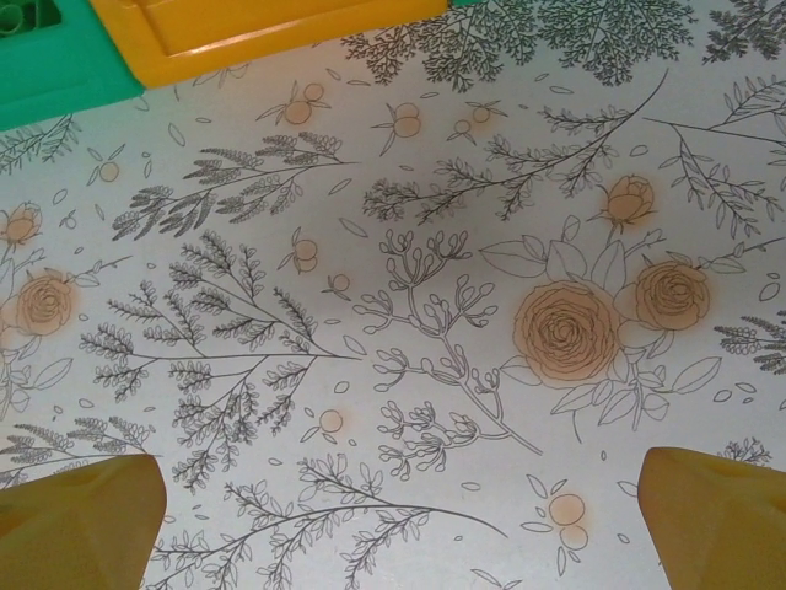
[request] Would you need to subtract from the orange bin at (170, 42)'s x-coordinate to reach the centre's x?
(1) no
(2) yes
[reply] (1) no
[request] To centre the orange bin at (170, 42) in the next shot, should the wrist yaw left or right?
(1) right
(2) left
[reply] (2) left
